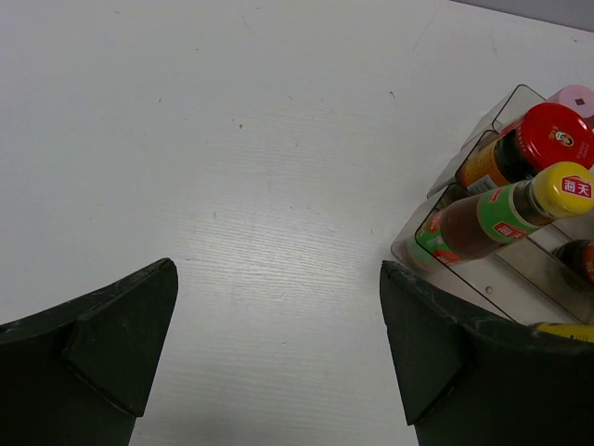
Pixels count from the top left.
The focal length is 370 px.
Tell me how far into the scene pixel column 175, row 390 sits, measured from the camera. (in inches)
12.8 inches.
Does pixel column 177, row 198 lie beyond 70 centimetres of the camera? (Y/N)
N.
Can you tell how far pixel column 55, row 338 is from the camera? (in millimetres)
74 millimetres.
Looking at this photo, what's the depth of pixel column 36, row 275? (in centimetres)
33.4 centimetres.
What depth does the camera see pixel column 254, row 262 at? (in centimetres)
36.5 centimetres.
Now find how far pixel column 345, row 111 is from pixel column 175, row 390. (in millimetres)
343 millimetres.
